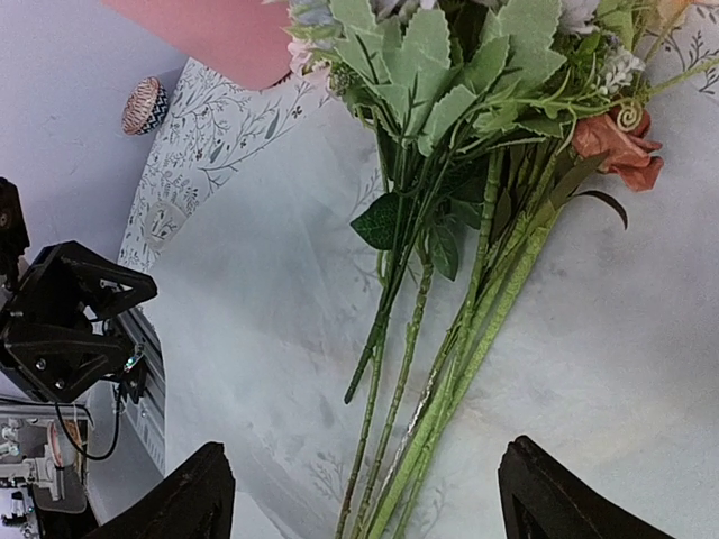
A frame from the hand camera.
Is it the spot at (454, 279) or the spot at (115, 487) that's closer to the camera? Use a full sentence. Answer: In the comparison between the spot at (454, 279) and the spot at (115, 487), the closer to the camera is the spot at (454, 279).
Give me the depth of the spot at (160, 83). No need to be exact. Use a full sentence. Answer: Along the camera's viewing axis, the spot at (160, 83) is 570 mm out.
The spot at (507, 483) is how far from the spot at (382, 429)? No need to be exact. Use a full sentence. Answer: The real-world distance between the spot at (382, 429) and the spot at (507, 483) is approximately 159 mm.
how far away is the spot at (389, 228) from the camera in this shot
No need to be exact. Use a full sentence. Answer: In this image, the depth of the spot at (389, 228) is roughly 195 mm.
